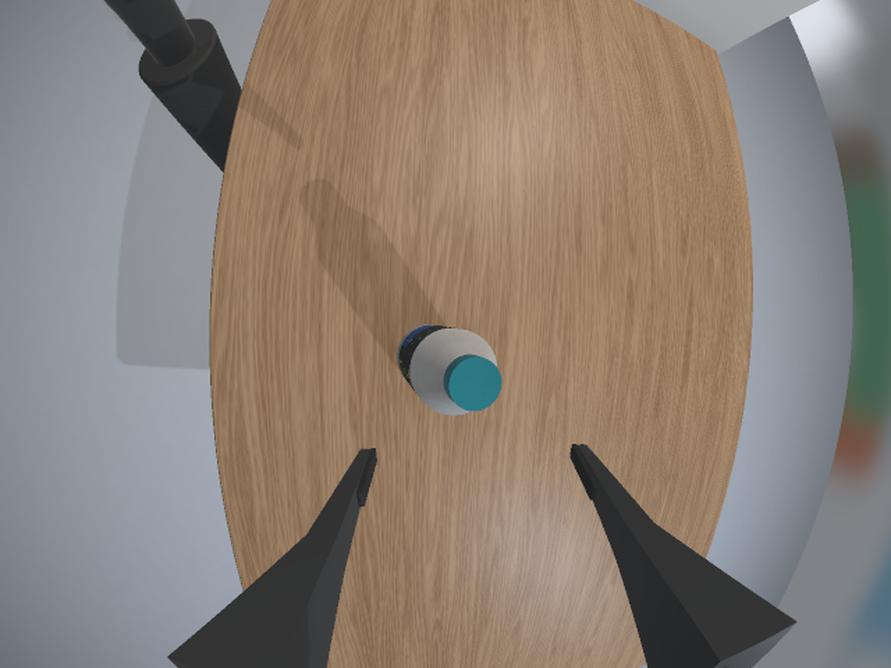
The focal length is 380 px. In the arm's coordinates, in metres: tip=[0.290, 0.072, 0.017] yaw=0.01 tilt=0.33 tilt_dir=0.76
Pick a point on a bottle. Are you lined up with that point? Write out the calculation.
Bottle: at (443, 368)
Going straight down, the gripper lands at: (433, 406)
Offset right in the picture ≈ 0.002 m
Offset up in the picture ≈ 0.028 m
Picture right, in the arm's axes = (cos(yaw), sin(yaw)) = (cos(0.01), sin(0.01)) = (1.000, 0.010)
Picture up, in the arm's axes = (-sin(yaw), cos(yaw)) = (-0.010, 1.000)
Move = offset right × picture right + offset up × picture up = 0.002 × (1.000, 0.010) + 0.028 × (-0.010, 1.000) = (0.002, 0.028) m
Goal = tip + move = (0.290, 0.072) + (0.002, 0.028) = (0.292, 0.100) m
Distance to move = √(0.002² + 0.028²) = 0.028 m
Lined up (within 0.02 m)? 0.028 ≥ 0.02, so no
